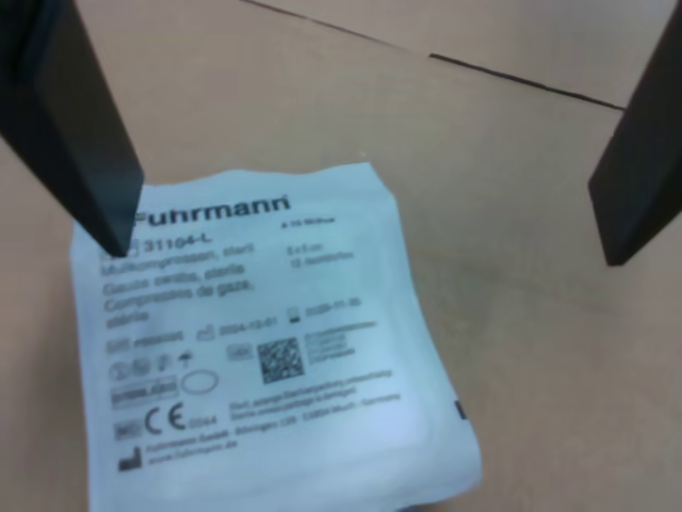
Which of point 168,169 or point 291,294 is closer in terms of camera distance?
point 291,294

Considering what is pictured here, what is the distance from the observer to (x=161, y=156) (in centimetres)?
18.7

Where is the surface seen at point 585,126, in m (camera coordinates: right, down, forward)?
(0.076, -0.041, 0.210)

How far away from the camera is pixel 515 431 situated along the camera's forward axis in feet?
0.513

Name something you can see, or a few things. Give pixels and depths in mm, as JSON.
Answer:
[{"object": "white packet", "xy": [272, 353], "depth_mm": 133}]

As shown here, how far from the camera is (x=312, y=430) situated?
12.6 cm

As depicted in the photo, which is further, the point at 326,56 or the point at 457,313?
the point at 326,56

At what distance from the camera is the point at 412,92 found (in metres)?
0.210

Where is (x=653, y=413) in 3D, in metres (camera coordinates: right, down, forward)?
(0.076, 0.039, 0.163)

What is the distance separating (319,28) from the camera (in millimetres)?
220

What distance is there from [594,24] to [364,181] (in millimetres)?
128

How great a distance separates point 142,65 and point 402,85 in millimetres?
81

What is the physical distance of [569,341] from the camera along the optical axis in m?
0.170

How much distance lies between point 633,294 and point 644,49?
0.332ft

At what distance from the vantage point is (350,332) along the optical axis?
136mm

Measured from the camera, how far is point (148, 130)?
0.191 meters

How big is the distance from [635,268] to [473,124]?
6.4 centimetres

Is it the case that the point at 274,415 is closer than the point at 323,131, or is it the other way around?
the point at 274,415
